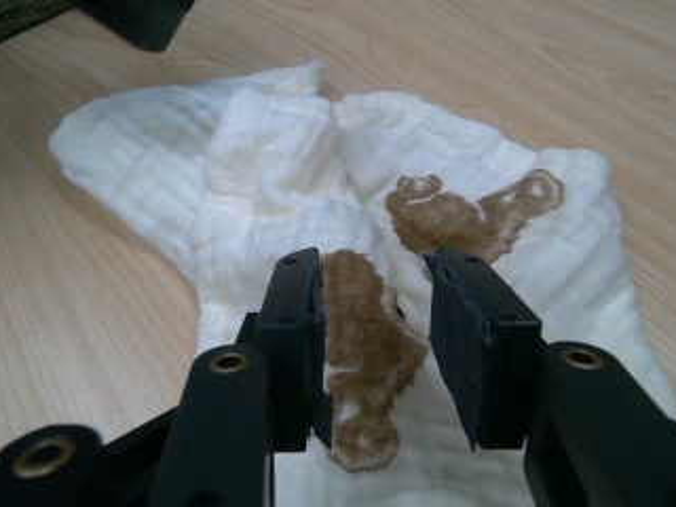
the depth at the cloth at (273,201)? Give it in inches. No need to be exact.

6

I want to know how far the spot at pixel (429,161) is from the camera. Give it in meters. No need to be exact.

0.20

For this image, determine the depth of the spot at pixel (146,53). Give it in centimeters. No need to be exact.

27

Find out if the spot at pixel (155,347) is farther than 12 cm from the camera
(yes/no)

Yes

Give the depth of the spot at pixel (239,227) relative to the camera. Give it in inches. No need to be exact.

7

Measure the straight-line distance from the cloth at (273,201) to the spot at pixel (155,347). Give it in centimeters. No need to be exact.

7

